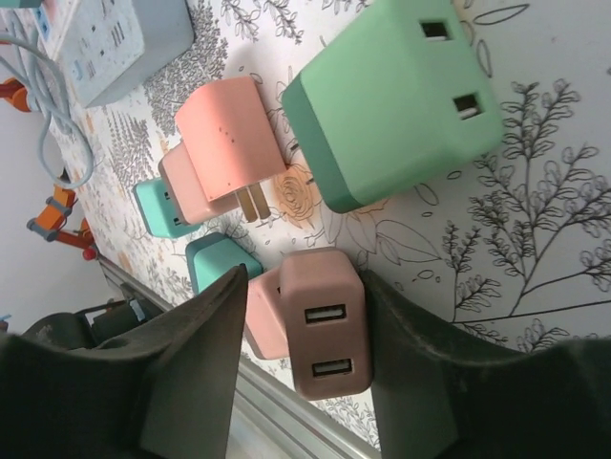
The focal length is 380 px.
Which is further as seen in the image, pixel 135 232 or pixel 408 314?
pixel 135 232

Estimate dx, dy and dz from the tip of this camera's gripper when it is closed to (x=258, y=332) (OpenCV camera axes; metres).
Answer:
(-0.022, 0.031, 0.032)

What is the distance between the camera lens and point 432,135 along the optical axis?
7.7cm

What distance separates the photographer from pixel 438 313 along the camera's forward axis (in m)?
0.128

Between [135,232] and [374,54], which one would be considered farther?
[135,232]

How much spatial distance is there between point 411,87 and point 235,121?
0.086 meters

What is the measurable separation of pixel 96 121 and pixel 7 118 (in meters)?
0.448

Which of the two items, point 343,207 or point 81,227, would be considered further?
point 81,227

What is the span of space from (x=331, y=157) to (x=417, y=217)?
3.9 cm

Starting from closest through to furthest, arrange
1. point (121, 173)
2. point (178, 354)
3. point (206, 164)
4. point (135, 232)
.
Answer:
point (178, 354) → point (206, 164) → point (121, 173) → point (135, 232)

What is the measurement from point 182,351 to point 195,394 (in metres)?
0.015

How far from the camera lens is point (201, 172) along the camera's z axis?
0.168 m

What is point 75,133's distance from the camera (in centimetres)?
45.6

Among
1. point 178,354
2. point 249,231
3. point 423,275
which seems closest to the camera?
point 178,354

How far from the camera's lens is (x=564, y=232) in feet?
0.292

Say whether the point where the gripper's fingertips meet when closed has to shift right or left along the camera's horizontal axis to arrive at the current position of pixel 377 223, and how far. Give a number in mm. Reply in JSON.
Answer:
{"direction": "right", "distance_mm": 27}

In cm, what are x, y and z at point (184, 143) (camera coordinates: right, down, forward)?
(-5.8, -4.0, 17.7)

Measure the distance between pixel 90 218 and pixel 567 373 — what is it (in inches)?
29.75

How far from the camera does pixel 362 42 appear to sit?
8.2cm

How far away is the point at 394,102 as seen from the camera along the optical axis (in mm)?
81

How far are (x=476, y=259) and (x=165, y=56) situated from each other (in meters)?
0.182

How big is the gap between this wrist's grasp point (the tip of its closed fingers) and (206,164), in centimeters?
6.3

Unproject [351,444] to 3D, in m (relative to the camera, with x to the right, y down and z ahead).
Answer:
(0.025, 0.124, 0.214)

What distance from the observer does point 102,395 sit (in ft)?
0.167

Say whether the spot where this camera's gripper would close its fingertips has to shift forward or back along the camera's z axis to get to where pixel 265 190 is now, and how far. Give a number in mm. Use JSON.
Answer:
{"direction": "forward", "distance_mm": 35}

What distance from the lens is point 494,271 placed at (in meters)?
0.107

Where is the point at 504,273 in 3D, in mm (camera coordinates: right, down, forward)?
(55, 13, 105)
